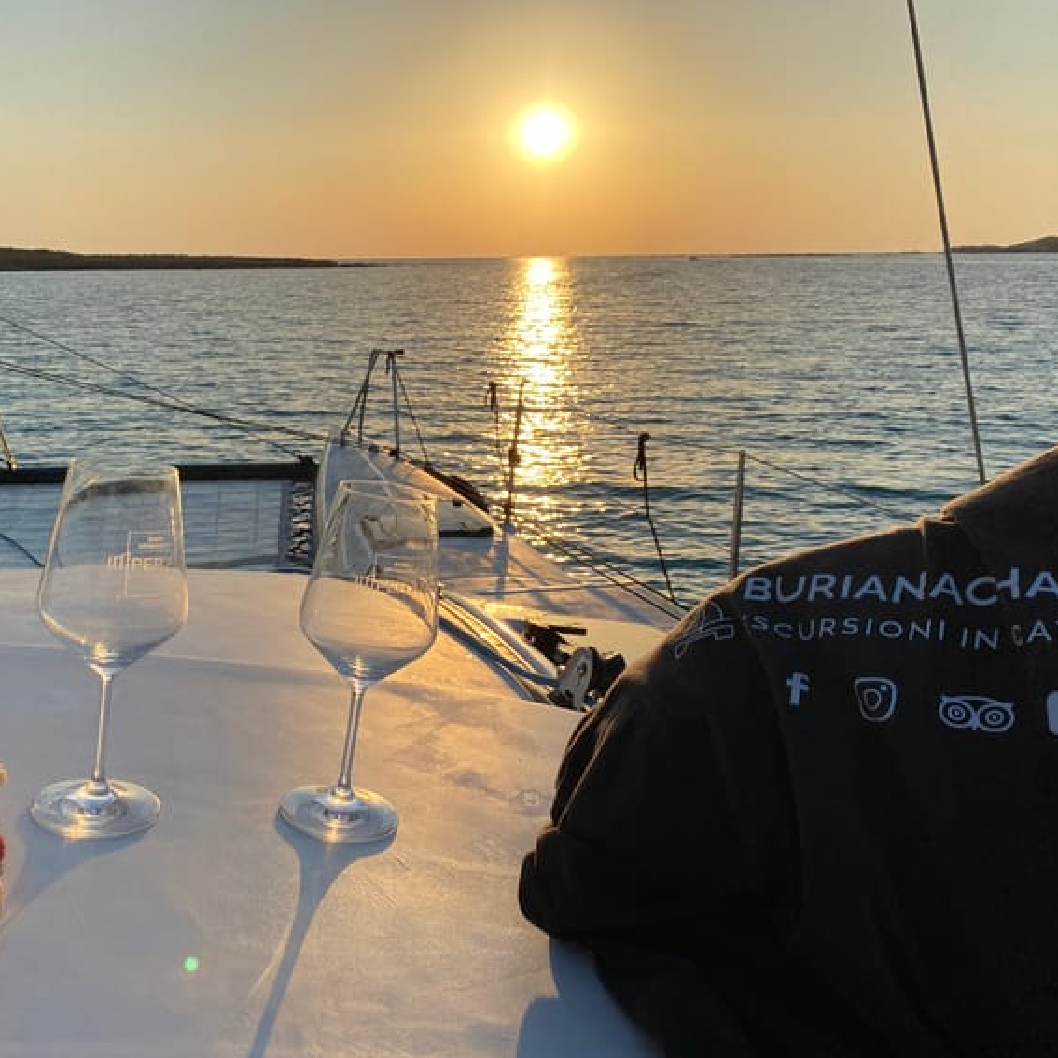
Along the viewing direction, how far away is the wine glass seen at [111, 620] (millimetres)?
830mm
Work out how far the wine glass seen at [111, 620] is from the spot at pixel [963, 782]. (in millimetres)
477mm
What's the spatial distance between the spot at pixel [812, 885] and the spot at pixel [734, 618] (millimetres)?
143mm
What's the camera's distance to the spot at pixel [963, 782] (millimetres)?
690mm
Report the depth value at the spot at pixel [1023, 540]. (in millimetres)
709mm
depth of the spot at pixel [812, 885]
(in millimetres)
712mm
